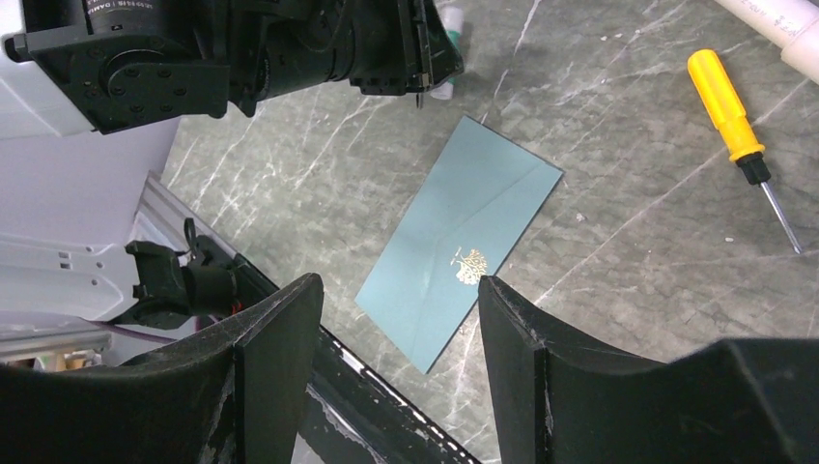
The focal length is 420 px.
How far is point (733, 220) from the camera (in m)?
0.281
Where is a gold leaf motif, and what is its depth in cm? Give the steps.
Position in the image: (473, 261)
Opposite edges: (460, 281), (477, 250)
Size in the image = √((477 - 460)² + (281 - 250)²) = 35 px
Physical size ≈ 3.2 cm
Distance from the camera = focal length · physical size / size in the image = 420 · 3.2 / 35 = 38.4 cm
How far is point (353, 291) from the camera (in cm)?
45.0
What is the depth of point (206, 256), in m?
0.578
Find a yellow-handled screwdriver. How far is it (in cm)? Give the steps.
Position in the image: (709, 76)
Opposite edges: (695, 52), (798, 253)
Size in the image = √((798 - 695)² + (253 - 52)²) = 226 px
Physical size ≈ 14.8 cm
Distance from the camera = focal length · physical size / size in the image = 420 · 14.8 / 226 = 27.5 cm
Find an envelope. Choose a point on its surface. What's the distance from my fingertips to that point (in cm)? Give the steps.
Where the fingertips would meet: at (400, 282), depth ≈ 14.9 cm
Envelope: at (490, 183), depth ≈ 37.2 cm
Ahead = object depth - fingertip depth = 37.2 - 14.9 = 22.3 cm
Right of the fingertips ≈ 7.0 cm
Down from the fingertips ≈ -6.0 cm
Total distance = √(ahead² + right² + down²) = √(22.3² + 7.0² + (-6.0)²) = 24.1 cm
